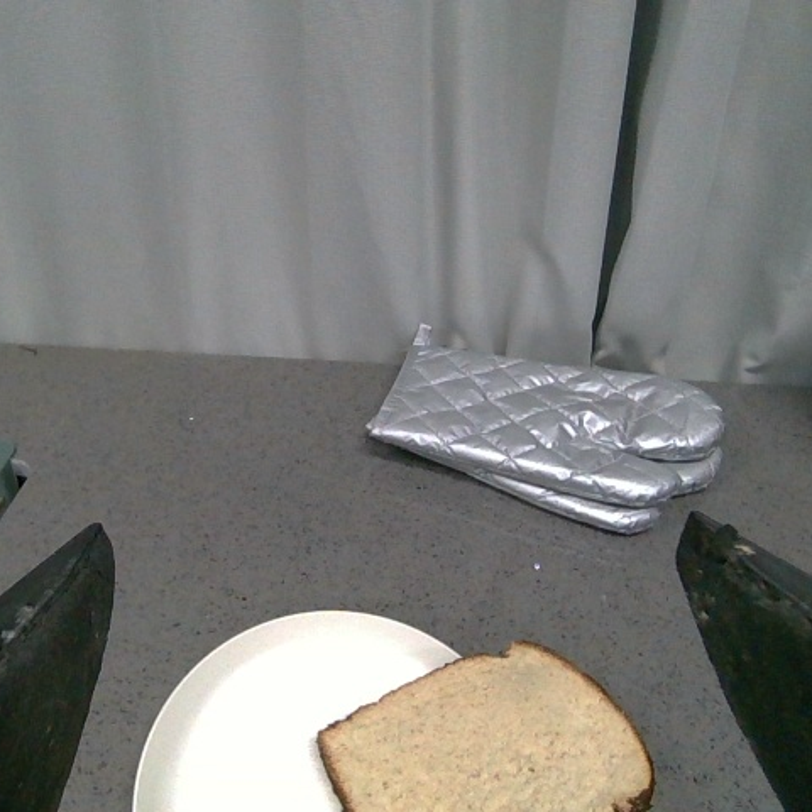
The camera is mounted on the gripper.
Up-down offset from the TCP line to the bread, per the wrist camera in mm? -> Down 227 millimeters
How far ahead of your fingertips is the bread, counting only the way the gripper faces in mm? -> Roughly 118 millimeters
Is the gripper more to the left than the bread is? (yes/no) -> Yes
